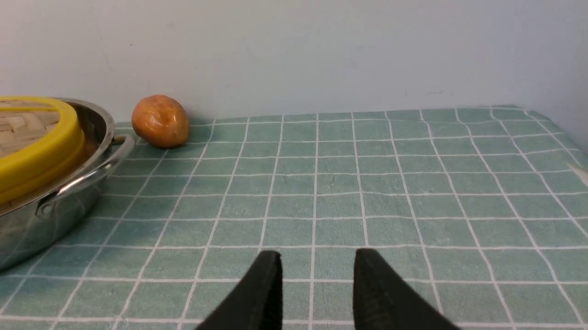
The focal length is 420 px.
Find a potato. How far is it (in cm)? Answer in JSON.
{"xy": [160, 120], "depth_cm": 51.0}
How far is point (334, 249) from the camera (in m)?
0.354
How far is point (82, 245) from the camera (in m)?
0.394
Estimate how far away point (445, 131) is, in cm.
51.3
